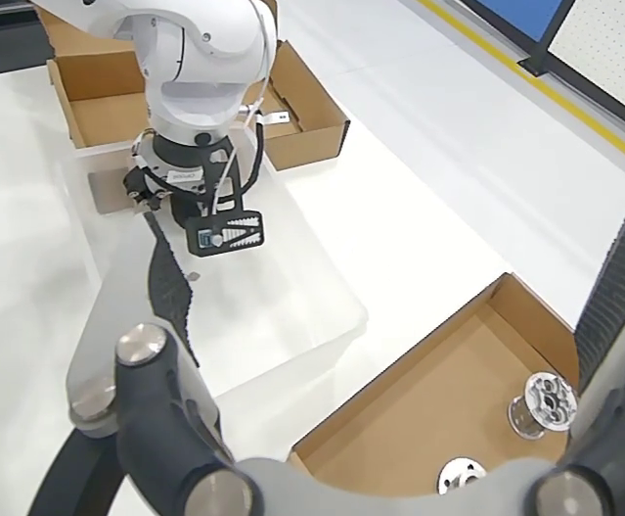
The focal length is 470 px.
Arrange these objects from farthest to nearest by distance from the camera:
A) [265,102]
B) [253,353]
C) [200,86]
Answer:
[265,102] → [253,353] → [200,86]

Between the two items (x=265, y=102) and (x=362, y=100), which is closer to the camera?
(x=265, y=102)

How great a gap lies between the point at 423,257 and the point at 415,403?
17.8cm

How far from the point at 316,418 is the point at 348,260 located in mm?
177

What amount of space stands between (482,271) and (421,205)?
0.405 feet

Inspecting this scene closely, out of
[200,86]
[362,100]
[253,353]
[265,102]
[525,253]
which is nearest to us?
[200,86]

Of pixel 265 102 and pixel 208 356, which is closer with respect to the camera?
pixel 208 356

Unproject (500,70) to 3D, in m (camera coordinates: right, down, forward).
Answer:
(0.816, -0.804, 1.946)

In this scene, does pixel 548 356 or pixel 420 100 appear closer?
pixel 548 356

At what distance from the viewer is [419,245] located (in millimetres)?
615

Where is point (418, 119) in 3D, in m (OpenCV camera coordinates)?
(0.363, -0.469, 1.664)

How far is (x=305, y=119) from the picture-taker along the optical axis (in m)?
0.697

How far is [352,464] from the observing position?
46.4cm

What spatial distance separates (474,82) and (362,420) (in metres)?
1.729

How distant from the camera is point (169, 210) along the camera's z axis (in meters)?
0.560

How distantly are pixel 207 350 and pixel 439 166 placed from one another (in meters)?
1.208

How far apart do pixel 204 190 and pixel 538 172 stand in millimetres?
1436

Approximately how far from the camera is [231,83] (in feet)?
1.342

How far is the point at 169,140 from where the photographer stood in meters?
0.463

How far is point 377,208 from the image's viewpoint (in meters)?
0.640

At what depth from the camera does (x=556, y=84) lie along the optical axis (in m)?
1.958

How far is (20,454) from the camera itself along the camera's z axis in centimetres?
44.8

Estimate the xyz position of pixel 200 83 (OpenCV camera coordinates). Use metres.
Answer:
(-0.097, -0.141, 0.409)
